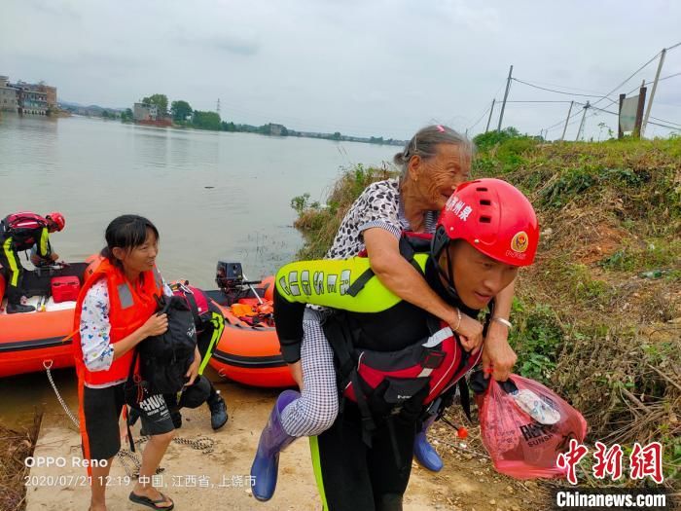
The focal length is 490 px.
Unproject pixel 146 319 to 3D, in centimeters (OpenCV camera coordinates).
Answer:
(-93, 31, 234)

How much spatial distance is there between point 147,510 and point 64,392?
239 cm

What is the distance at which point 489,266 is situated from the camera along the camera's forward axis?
4.41 feet

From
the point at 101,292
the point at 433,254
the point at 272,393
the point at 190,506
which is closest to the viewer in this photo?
the point at 433,254

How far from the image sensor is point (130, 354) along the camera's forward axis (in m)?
2.31

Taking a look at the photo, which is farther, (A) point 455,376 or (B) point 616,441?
(B) point 616,441

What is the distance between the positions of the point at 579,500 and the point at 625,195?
5.19 m

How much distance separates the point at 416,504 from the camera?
9.40 ft

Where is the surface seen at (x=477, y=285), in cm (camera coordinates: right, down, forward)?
(39, 9, 139)

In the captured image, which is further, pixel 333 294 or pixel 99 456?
pixel 99 456

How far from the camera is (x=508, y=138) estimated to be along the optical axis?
1204cm

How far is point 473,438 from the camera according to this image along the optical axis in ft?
11.7

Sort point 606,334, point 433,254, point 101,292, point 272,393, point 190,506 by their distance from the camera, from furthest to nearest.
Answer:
point 272,393 > point 606,334 > point 190,506 > point 101,292 > point 433,254

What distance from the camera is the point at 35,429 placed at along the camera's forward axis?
3943mm

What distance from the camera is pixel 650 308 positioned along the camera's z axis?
4.13 m

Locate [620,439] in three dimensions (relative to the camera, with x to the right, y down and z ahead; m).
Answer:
(1.75, 1.15, 3.07)

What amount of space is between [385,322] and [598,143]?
991 centimetres

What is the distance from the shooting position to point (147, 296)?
2.38 meters

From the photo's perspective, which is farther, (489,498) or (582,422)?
(489,498)

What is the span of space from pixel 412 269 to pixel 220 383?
3.91 m

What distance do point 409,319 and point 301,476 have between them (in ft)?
6.68

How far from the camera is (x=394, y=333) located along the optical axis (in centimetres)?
152

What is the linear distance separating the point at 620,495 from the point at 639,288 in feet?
7.89
